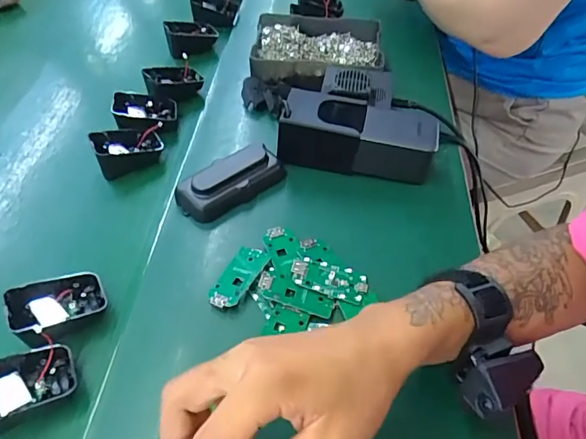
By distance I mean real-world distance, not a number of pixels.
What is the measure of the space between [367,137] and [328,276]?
14.4cm

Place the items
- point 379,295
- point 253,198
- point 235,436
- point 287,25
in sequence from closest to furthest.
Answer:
point 235,436, point 379,295, point 253,198, point 287,25

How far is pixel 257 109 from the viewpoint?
0.54 meters

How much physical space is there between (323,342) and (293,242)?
0.17 metres

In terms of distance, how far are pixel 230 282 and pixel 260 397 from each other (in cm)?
17.4

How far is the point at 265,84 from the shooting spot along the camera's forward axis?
561 millimetres

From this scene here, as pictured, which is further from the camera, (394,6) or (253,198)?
(394,6)

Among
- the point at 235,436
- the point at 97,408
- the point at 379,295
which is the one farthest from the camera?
the point at 379,295

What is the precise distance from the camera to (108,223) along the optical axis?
0.46 metres

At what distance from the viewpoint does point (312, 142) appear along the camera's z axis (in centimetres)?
45.8

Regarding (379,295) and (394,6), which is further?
(394,6)

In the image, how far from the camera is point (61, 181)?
499 mm

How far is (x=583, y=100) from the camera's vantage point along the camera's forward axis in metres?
0.70

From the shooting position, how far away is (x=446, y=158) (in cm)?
50.8

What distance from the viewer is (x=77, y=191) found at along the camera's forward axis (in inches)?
19.41

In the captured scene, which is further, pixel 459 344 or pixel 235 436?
pixel 459 344

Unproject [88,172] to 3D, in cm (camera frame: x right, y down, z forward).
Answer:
(-22.7, -5.2, 51.1)

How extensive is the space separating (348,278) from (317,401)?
0.572 ft

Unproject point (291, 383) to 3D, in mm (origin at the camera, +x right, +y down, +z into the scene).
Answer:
(-1, 80, 225)

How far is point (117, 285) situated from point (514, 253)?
325 millimetres

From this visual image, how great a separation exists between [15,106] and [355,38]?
0.46 m

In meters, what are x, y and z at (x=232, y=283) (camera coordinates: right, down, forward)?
(-0.051, 0.054, 0.389)

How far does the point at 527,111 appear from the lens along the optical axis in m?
0.69
